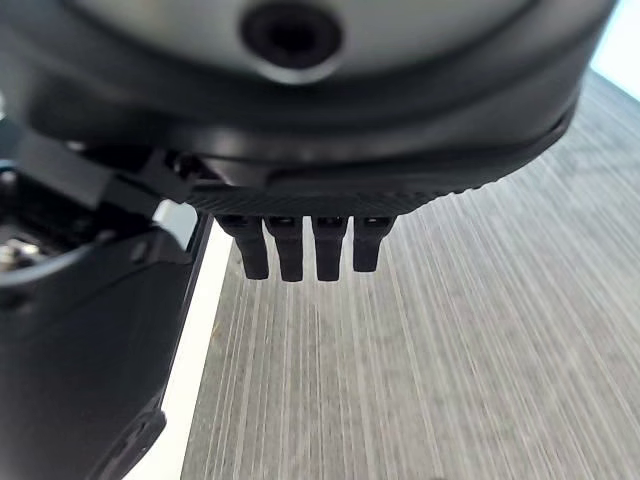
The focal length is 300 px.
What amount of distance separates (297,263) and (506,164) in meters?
0.114

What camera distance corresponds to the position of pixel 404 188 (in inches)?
2.52

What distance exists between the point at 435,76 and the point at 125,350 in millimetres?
78

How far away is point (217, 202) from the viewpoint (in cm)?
8.2

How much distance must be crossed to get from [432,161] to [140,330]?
71 mm

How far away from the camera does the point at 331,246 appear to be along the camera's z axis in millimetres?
146

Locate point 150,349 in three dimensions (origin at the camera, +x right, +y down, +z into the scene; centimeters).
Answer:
(-4.0, 2.3, 7.1)

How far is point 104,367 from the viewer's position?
0.200 feet

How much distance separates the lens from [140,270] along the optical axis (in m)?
0.062

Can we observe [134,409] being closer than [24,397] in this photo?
No

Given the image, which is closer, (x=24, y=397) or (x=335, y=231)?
(x=24, y=397)

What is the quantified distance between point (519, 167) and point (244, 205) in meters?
0.066

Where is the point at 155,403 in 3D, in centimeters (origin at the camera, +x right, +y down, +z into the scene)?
(-4.4, 4.1, 8.1)

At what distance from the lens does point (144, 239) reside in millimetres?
61

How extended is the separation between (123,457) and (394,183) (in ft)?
0.305

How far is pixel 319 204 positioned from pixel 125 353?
57 mm

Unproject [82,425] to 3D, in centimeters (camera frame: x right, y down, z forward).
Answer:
(-4.7, 3.5, 6.0)

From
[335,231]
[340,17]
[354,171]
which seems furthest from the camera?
[335,231]

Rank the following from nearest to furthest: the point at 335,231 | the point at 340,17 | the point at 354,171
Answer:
the point at 340,17
the point at 354,171
the point at 335,231

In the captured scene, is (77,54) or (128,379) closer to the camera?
(77,54)

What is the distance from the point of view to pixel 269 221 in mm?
122

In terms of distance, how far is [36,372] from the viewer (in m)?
0.049

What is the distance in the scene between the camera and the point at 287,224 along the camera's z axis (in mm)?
124
